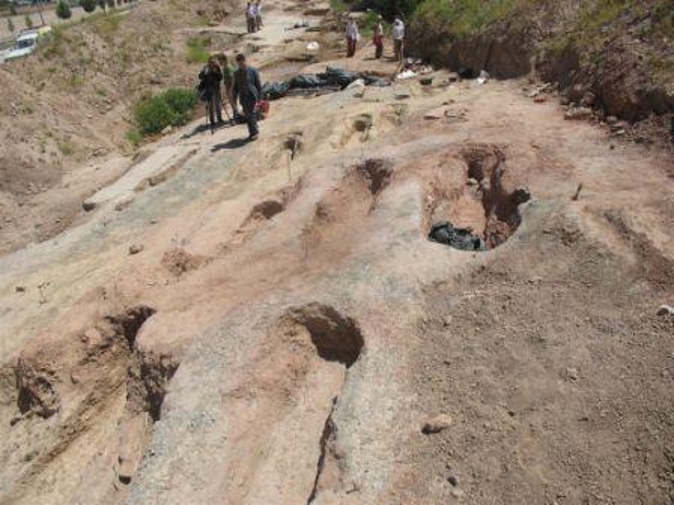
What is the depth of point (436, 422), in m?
5.51
